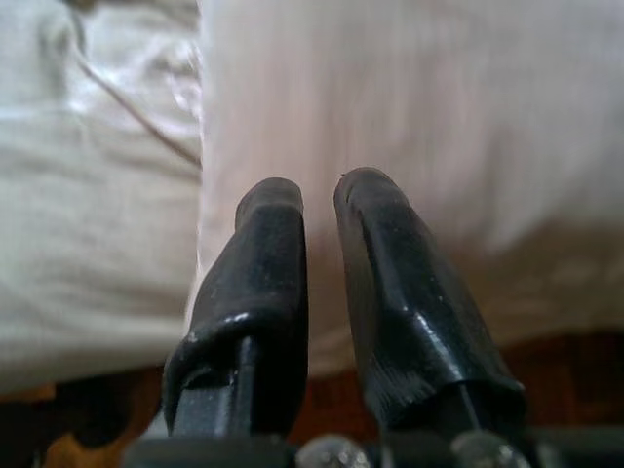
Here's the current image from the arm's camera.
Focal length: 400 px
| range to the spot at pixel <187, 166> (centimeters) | 24.0 |
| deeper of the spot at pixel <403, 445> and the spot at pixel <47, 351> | spot at pixel <47, 351> |
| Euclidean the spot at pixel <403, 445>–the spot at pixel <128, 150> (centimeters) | 23.8 |
